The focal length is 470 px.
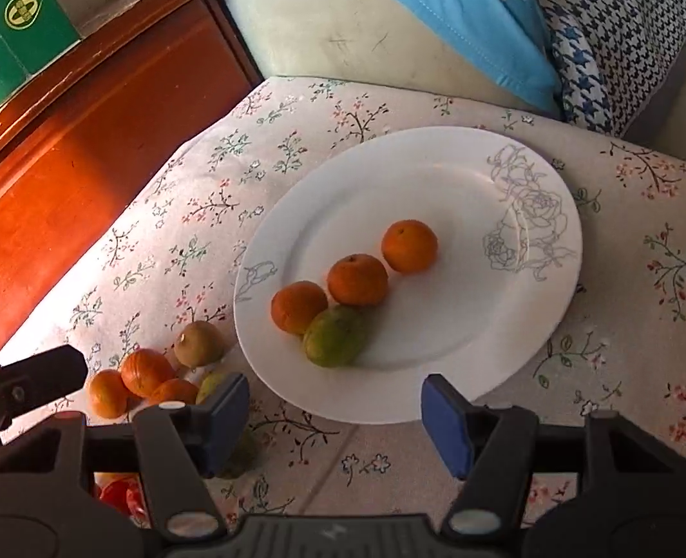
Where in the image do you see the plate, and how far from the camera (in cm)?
[437, 186], 29.7 cm

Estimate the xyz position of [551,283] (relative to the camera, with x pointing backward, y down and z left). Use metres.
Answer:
(-0.216, 0.003, -0.100)

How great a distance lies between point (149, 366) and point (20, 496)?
0.23 m

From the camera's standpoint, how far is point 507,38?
0.917 ft

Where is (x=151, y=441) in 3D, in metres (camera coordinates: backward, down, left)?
(-0.079, 0.030, 0.035)

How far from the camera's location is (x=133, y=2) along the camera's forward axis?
372mm

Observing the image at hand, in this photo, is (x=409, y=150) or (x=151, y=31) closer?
(x=409, y=150)

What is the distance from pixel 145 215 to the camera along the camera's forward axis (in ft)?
1.39

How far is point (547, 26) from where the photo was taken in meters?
0.30

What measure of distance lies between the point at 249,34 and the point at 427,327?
398 mm

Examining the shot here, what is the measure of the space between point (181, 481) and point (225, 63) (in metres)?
0.50

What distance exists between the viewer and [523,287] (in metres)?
0.22

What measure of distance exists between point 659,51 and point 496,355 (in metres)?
0.62

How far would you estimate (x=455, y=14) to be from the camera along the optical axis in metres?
0.28

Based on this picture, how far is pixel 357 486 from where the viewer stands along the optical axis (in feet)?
0.68

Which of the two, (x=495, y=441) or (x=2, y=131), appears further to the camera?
(x=2, y=131)

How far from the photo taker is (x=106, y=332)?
1.137ft

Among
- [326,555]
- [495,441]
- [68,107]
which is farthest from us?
[68,107]
